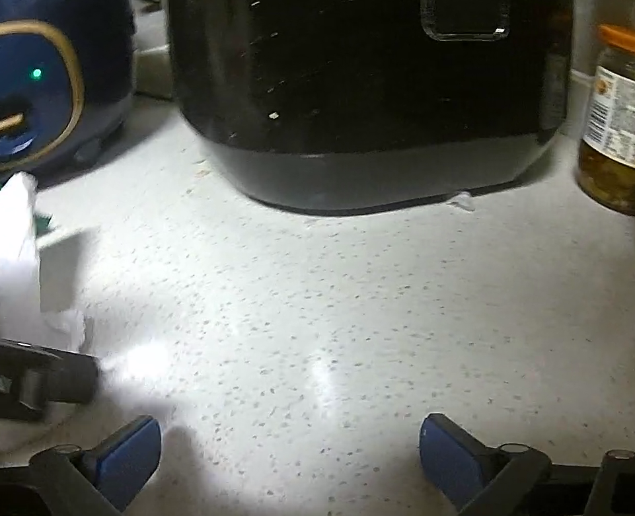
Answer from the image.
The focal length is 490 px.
What is the true 3D distance from the spot at pixel (558, 476) to the spot at pixel (424, 89)? Tell me briefly.
=> About 196 millimeters apart.
Distance of the spot at pixel (332, 84) from the lens? Answer in a sentence.
=> The spot at pixel (332, 84) sits about 228 millimeters away.
the spot at pixel (260, 54) further from lens than the spot at pixel (83, 226)
Return a boolean.
=> False
Is the spot at pixel (424, 89) or is the spot at pixel (558, 476) the farther one from the camera? Answer in a sentence.
=> I'd go with the spot at pixel (424, 89).
Depth of the spot at pixel (563, 207) minus depth of the spot at pixel (615, 72)? Tell me briefly.
=> Estimated 40 millimeters.
